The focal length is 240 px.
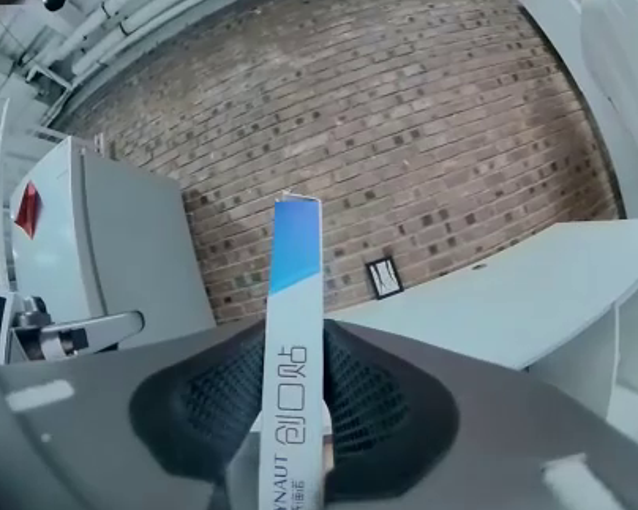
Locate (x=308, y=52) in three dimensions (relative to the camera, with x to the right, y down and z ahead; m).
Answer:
(-0.034, -0.965, 0.889)

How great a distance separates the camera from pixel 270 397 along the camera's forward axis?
9.4 centimetres

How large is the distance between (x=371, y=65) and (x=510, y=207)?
2.933 ft

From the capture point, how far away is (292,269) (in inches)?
4.15

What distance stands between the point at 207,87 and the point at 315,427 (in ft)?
4.585

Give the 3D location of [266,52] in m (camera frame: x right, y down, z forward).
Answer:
(-0.257, -1.008, 0.908)

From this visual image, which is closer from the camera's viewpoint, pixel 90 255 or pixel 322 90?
pixel 90 255

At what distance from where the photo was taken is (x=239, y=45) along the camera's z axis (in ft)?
3.005

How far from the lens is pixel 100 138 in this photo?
0.977 m

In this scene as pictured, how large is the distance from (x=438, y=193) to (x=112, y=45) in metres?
1.980

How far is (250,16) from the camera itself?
2.912 ft

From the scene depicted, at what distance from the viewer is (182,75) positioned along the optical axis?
96.8cm

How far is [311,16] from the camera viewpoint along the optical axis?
858 millimetres

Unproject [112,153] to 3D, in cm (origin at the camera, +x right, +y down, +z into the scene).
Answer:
(-127.4, -56.9, 107.0)

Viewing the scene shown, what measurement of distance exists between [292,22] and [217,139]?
0.763 metres

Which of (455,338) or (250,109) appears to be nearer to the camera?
(455,338)

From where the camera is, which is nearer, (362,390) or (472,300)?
(362,390)

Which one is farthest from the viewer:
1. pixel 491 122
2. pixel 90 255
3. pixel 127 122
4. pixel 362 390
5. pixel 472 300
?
pixel 127 122

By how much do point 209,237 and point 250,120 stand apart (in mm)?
587

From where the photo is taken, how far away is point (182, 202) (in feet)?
3.149

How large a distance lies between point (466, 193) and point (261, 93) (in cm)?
103.5

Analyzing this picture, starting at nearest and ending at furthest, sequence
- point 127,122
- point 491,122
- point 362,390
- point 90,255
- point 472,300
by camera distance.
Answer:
point 362,390
point 90,255
point 472,300
point 491,122
point 127,122

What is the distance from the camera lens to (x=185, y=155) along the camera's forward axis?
1013mm
